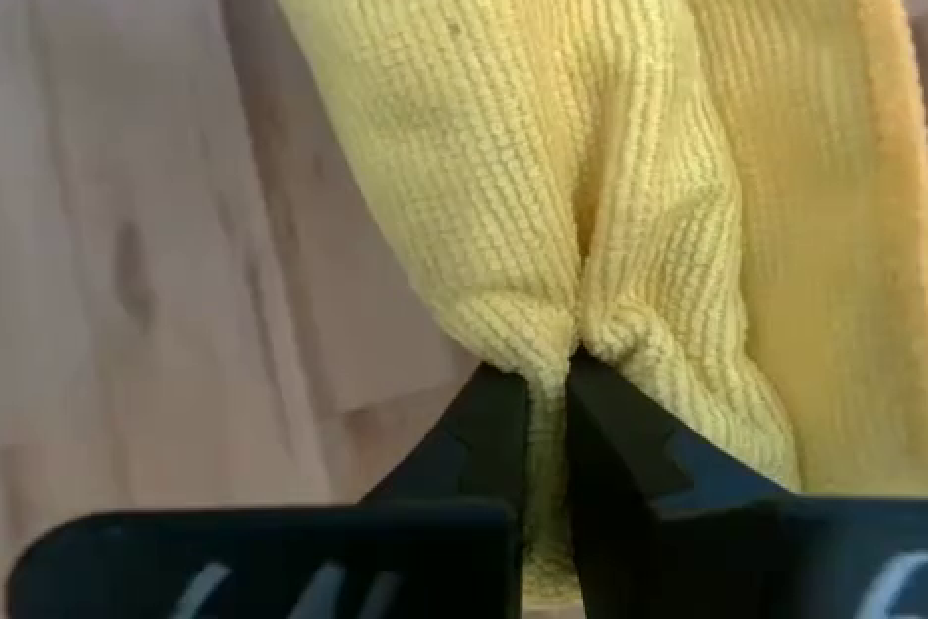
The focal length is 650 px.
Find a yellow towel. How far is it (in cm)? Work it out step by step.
Location: (631, 165)
Edge pixels: (397, 255), (922, 114)
Apparent size = √((922 − 397)² + (255 − 114)²) = 544 px
True size ≈ 7.7 cm
Distance from the camera = focal length × true size ÷ apparent size = 650 × 7.7 ÷ 544 = 9.2 cm
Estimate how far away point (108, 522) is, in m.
0.035
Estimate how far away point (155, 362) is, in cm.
18.6
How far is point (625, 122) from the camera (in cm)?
9.8
